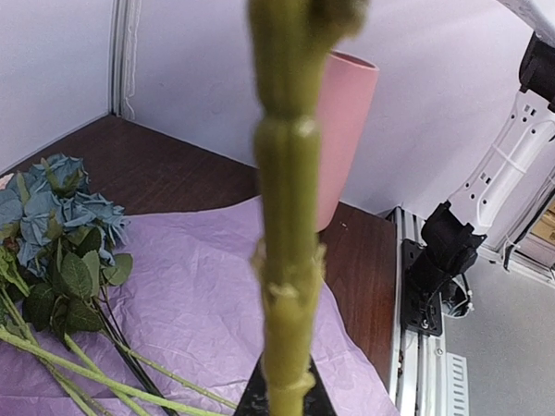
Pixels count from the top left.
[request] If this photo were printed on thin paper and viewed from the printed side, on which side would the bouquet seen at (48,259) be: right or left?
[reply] left
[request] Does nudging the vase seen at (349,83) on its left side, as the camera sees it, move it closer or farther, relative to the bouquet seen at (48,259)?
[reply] farther
